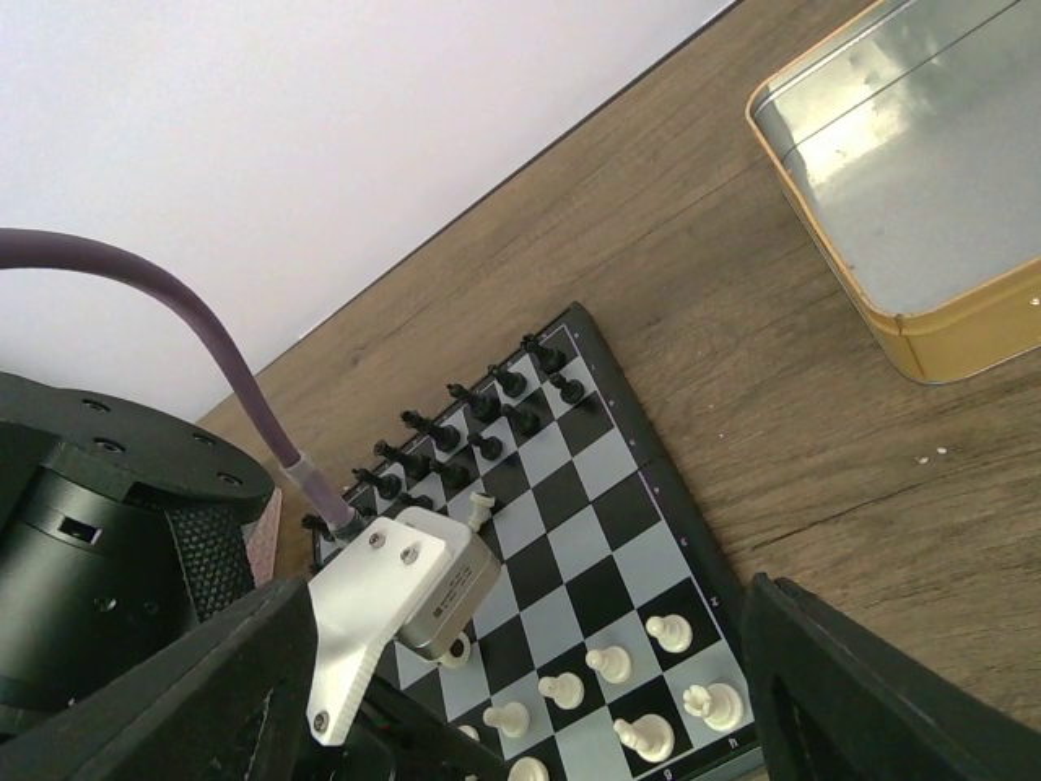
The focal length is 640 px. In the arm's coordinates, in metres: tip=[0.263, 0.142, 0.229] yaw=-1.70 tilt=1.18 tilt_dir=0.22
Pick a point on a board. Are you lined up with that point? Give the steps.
Board: pixel (597, 532)
Where the gripper would land if lowered vertically: (900, 748)
Offset right in the picture: about -0.110 m
Offset up in the picture: about 0.105 m
Picture right, in the arm's axes = (cos(yaw), sin(yaw)) = (cos(-1.70), sin(-1.70)) = (-0.129, -0.992)
Picture up, in the arm's axes = (-sin(yaw), cos(yaw)) = (0.992, -0.129)
Move = offset right * picture right + offset up * picture up = -0.110 * (-0.129, -0.992) + 0.105 * (0.992, -0.129) = (0.118, 0.096) m
New position = tip + move = (0.263, 0.142) + (0.118, 0.096) = (0.381, 0.238) m
Length of the move = sqrt(0.118^2 + 0.096^2) = 0.152 m
Lined up (within 0.02 m)? 0.152 >= 0.02, so no
